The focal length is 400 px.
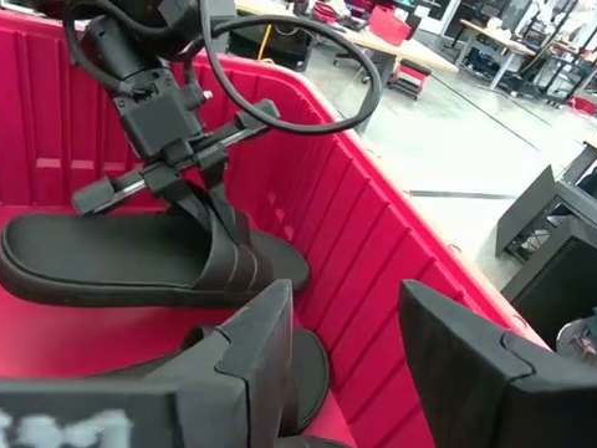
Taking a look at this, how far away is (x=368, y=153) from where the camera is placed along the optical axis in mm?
359

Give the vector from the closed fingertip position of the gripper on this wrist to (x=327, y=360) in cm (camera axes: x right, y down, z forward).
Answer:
(1.6, 11.3, 27.9)

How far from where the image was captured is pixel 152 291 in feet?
0.981

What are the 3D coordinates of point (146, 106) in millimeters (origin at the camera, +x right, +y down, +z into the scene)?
(-112, -86, 297)

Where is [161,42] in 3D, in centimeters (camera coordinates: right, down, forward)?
(-10.5, -13.9, 30.9)

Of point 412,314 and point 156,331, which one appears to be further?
point 156,331

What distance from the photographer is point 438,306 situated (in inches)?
3.31

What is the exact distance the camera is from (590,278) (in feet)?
5.410

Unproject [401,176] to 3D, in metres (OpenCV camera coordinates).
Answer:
(0.705, -0.328, 2.754)

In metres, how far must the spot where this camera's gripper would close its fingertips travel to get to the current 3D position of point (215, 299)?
0.244

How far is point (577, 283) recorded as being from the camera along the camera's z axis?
1682 mm

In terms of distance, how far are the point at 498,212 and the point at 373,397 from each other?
2832 millimetres

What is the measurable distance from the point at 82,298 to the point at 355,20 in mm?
2563

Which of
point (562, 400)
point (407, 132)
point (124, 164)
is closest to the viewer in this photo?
point (562, 400)

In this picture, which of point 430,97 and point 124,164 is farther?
point 430,97

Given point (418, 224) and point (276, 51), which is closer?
point (418, 224)

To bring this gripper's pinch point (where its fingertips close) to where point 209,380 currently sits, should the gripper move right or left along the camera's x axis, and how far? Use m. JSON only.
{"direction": "left", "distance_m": 0.025}

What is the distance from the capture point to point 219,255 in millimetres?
323

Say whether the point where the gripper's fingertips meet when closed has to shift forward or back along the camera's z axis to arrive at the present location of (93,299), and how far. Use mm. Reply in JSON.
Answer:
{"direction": "forward", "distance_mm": 171}

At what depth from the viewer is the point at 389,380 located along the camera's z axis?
1.043 feet

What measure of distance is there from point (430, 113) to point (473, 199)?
5.151ft

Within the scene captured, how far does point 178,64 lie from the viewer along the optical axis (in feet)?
1.201

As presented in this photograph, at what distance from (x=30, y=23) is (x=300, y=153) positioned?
0.873 feet

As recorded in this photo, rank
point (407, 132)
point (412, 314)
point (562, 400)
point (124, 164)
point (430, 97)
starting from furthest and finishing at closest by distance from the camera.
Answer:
point (430, 97)
point (407, 132)
point (124, 164)
point (412, 314)
point (562, 400)

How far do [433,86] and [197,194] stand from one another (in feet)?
17.321

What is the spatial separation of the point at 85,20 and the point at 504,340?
41.3cm

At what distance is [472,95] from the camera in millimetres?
5249
